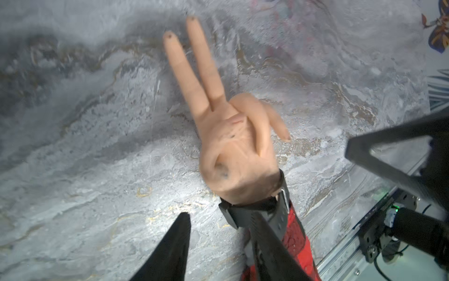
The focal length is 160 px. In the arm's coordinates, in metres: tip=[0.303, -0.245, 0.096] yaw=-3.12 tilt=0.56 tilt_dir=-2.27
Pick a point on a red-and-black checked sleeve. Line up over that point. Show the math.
Red-and-black checked sleeve: at (295, 240)
Spot straight below the gripper: (190, 177)
Gap right in the picture ~ 0.094 m
Gap up in the picture ~ -0.056 m
Picture right, in the arm's axes = (cos(yaw), sin(yaw)) = (cos(-3.12), sin(-3.12)) = (-1.000, -0.022)
Picture up, in the arm's axes = (-sin(yaw), cos(yaw)) = (0.022, -1.000)
Move = gap right * picture right + gap up * picture up = 0.094 * (-1.000, -0.022) + (-0.056) * (0.022, -1.000) = (-0.095, 0.054) m
Goal = tip + move = (0.303, -0.245) + (-0.095, 0.054) = (0.208, -0.191) m
Distance to move = sqrt((-0.095)**2 + 0.054**2) = 0.109 m
Lined up to begin with (within 0.02 m)? 0.109 >= 0.02, so no
